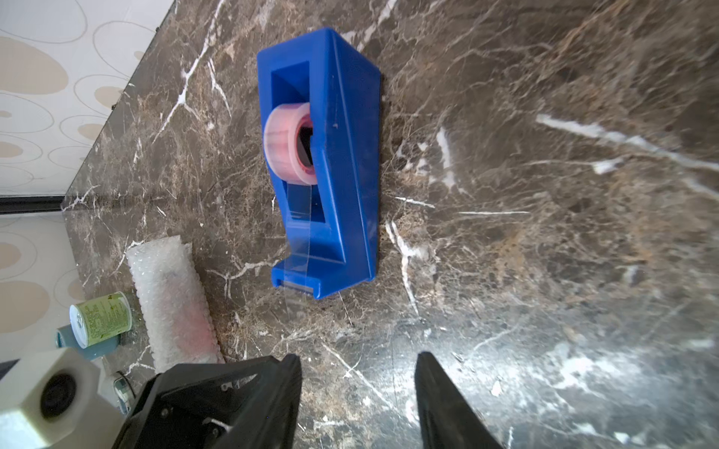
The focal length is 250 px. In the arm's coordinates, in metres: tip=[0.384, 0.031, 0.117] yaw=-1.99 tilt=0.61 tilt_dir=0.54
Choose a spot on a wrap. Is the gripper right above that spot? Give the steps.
Wrap: at (155, 264)
Spot straight below the gripper: (431, 280)
Error right in the image ≈ -0.317 m
Error up in the image ≈ -0.025 m (measured parallel to the ground, though from here the point appears above the landing spot)
Image right, in the arm's axes = (cos(yaw), sin(yaw)) = (cos(-1.99), sin(-1.99)) = (-0.407, -0.913)
Image up, in the arm's axes = (-sin(yaw), cos(yaw)) = (0.913, -0.407)
Move = error right · image right + error up · image up = -0.317 · (-0.407, -0.913) + (-0.025) · (0.913, -0.407) = (0.106, 0.300) m
Goal = tip + move = (0.384, 0.031) + (0.106, 0.300) = (0.490, 0.331) m
Distance to move = √(0.106² + 0.300²) = 0.318 m
Lined up (within 0.02 m)? 0.318 ≥ 0.02, so no
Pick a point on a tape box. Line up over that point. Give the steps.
Tape box: at (347, 186)
Spot straight below the gripper: (431, 280)
Error right in the image ≈ -0.044 m
Error up in the image ≈ 0.064 m
Image right, in the arm's axes = (cos(yaw), sin(yaw)) = (cos(-1.99), sin(-1.99)) = (-0.407, -0.913)
Image up, in the arm's axes = (-sin(yaw), cos(yaw)) = (0.913, -0.407)
Move = error right · image right + error up · image up = -0.044 · (-0.407, -0.913) + 0.064 · (0.913, -0.407) = (0.076, 0.014) m
Goal = tip + move = (0.384, 0.031) + (0.076, 0.014) = (0.460, 0.045) m
Distance to move = √(0.076² + 0.014²) = 0.077 m
Lined up to begin with (within 0.02 m)? 0.077 ≥ 0.02, so no
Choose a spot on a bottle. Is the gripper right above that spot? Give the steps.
Bottle: at (191, 323)
Spot straight below the gripper: (431, 280)
Error right in the image ≈ -0.282 m
Error up in the image ≈ -0.094 m
Image right, in the arm's axes = (cos(yaw), sin(yaw)) = (cos(-1.99), sin(-1.99)) = (-0.407, -0.913)
Image up, in the arm's axes = (-sin(yaw), cos(yaw)) = (0.913, -0.407)
Move = error right · image right + error up · image up = -0.282 · (-0.407, -0.913) + (-0.094) · (0.913, -0.407) = (0.029, 0.296) m
Goal = tip + move = (0.384, 0.031) + (0.029, 0.296) = (0.413, 0.327) m
Distance to move = √(0.029² + 0.296²) = 0.297 m
Lined up (within 0.02 m)? 0.297 ≥ 0.02, so no
